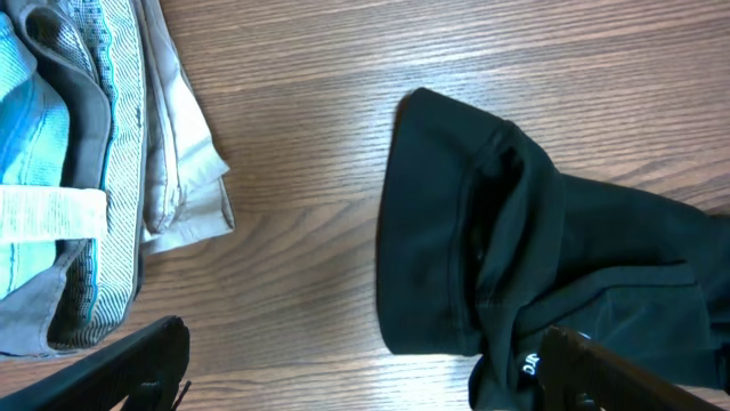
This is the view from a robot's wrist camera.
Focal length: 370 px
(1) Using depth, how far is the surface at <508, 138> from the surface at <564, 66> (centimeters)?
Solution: 9
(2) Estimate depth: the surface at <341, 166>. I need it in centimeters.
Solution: 27
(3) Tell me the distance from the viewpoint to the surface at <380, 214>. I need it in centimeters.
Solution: 28
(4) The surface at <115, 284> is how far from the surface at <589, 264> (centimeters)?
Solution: 30
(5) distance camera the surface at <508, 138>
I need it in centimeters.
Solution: 23
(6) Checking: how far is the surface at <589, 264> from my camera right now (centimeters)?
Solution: 25
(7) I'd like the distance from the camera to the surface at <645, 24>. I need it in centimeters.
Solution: 26
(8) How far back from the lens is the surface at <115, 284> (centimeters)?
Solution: 22
